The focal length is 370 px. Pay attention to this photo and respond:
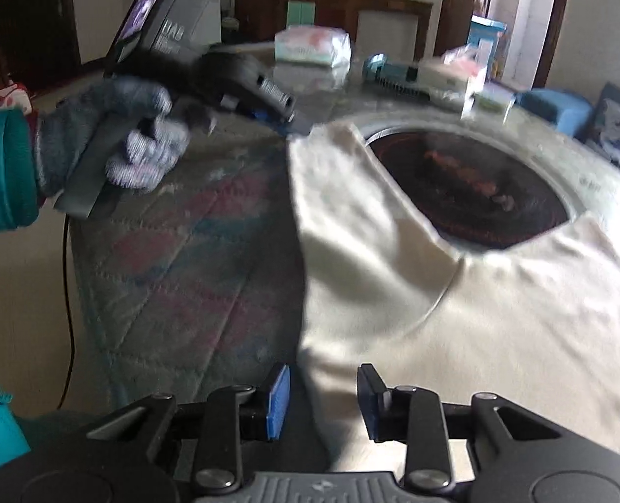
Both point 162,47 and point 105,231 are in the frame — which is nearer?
point 162,47

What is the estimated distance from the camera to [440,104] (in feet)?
1.560

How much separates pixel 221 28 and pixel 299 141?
4.796 metres

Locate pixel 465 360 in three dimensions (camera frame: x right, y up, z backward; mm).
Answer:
(81, -55, -170)

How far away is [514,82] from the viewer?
3.566 m

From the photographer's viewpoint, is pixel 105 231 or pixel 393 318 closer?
pixel 393 318

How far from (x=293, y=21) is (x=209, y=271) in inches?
163.68

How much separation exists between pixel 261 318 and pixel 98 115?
182 mm

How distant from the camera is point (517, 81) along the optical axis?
3.628 meters

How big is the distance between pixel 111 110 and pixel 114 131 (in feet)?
0.053

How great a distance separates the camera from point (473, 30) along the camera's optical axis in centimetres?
248.5

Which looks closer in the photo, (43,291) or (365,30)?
(43,291)

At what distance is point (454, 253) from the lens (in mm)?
226

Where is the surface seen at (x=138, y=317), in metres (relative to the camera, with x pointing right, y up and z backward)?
(-0.101, -0.037, -0.194)

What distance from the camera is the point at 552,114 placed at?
3.552ft

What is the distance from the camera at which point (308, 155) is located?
328 mm

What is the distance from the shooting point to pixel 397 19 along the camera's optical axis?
2280mm
